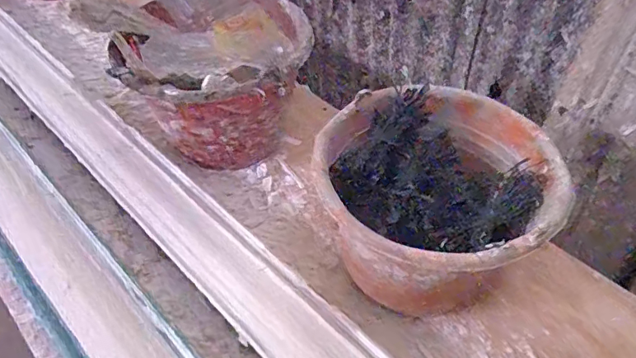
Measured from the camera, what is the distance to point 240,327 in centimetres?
54.7

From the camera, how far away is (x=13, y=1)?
1160 millimetres

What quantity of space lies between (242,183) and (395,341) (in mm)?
338

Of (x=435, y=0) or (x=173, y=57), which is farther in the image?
(x=435, y=0)

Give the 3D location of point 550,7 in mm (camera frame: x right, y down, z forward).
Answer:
(474, -348, 963)

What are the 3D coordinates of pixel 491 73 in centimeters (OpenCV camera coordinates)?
(41.2, -25.1, 112.3)

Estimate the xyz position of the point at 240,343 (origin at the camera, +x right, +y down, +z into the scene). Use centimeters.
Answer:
(-9.4, 20.0, 57.5)

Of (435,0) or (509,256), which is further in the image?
(435,0)

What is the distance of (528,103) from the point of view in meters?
1.060

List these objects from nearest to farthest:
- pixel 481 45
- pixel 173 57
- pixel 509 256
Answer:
pixel 509 256, pixel 173 57, pixel 481 45

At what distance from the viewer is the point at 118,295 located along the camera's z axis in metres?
0.580

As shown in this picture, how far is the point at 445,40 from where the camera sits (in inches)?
45.90

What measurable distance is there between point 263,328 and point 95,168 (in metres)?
0.388

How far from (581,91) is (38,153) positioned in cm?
88.9

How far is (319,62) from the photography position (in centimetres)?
147.7

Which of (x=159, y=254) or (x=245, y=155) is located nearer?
(x=159, y=254)

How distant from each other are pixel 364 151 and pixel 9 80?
2.460ft

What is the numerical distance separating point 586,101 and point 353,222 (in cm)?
50.1

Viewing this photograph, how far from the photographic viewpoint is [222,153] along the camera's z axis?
730 mm

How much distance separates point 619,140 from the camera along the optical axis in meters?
0.708

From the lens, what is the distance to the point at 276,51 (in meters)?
0.677

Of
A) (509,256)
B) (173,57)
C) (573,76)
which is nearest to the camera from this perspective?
(509,256)

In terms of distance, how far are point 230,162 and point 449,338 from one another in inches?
16.16
